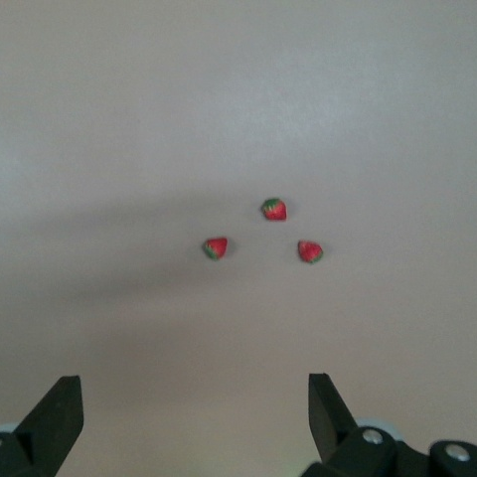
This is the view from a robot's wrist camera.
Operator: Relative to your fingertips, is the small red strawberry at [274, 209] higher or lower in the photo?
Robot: Higher.
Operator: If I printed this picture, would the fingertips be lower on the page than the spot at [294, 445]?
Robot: No.
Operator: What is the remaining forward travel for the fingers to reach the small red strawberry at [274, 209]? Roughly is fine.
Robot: 40 centimeters.
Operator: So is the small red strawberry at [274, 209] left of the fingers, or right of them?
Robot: Right.
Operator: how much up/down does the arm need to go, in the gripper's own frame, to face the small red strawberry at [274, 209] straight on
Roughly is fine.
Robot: 6 centimeters up.
